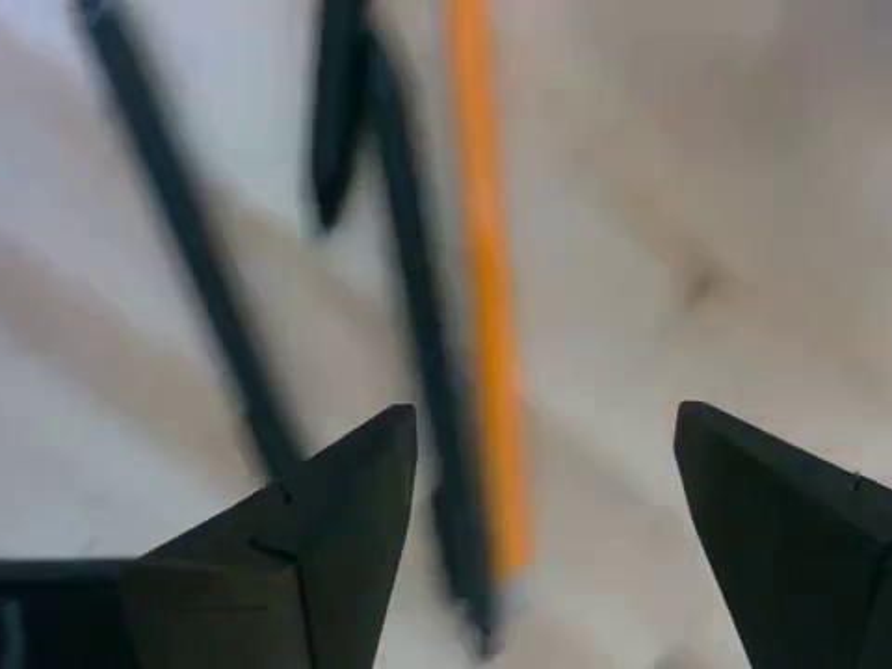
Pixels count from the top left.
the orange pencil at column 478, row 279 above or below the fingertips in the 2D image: Above
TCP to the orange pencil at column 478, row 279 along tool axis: 3.1 cm
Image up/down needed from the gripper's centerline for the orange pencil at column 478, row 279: Up
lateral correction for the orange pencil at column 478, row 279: Left
